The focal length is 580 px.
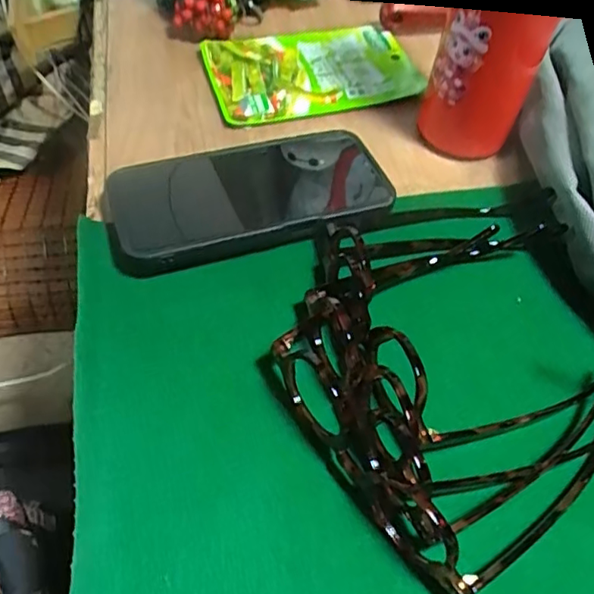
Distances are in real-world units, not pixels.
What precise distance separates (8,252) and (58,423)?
0.31 m

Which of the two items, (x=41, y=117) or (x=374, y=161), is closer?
(x=374, y=161)

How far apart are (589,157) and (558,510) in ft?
0.63

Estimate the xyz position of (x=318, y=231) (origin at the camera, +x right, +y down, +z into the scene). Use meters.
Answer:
(0.013, -0.039, 0.345)

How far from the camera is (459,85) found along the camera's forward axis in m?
0.37

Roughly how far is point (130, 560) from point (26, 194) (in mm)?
850

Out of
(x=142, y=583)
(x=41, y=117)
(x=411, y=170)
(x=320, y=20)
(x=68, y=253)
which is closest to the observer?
(x=142, y=583)

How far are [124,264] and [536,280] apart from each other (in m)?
0.24

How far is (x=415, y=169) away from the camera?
0.41 metres

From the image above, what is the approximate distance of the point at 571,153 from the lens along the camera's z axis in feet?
1.11

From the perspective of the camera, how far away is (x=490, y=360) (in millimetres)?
311

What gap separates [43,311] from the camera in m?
0.84

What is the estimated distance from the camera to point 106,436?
27.1 cm

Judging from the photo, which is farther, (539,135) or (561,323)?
(539,135)

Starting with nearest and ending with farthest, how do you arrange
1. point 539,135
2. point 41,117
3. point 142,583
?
point 142,583
point 539,135
point 41,117

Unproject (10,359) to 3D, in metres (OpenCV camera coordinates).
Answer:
(-0.426, 0.093, 0.859)

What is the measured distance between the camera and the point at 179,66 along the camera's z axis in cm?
45.9

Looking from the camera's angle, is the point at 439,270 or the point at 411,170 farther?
the point at 411,170

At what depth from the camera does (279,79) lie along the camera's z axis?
1.456ft

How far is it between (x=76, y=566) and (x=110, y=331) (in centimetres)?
11.5

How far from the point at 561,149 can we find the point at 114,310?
0.902ft

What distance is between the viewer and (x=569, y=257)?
0.34 meters

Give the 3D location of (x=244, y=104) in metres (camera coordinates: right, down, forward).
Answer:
(-0.039, -0.142, 0.428)
